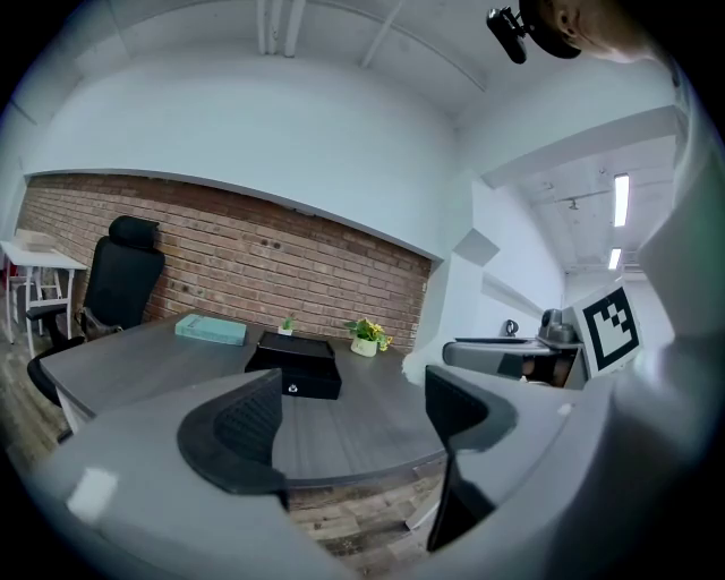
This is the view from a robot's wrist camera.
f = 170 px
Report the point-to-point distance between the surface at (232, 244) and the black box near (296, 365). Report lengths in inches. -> 29.7 inches
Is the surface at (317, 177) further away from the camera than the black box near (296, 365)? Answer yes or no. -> yes
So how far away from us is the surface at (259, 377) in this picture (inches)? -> 2.6 inches
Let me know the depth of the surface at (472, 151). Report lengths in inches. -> 45.1 inches
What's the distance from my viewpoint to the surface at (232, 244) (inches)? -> 31.1 inches
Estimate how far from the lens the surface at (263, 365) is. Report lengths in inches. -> 17.6 inches
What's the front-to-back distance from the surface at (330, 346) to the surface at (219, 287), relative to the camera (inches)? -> 6.8 inches
